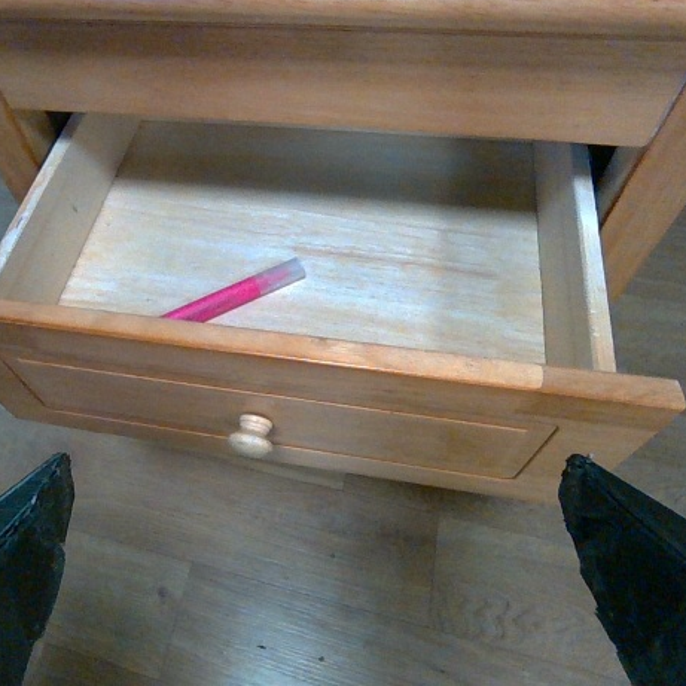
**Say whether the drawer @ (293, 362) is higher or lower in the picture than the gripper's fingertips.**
higher

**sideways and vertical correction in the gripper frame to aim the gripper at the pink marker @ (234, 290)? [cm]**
left 2.4 and down 10.7

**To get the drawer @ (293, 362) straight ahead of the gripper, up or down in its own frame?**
down

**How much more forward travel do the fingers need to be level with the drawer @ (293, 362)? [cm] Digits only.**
14.9

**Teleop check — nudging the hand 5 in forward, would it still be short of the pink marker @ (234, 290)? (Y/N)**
Y

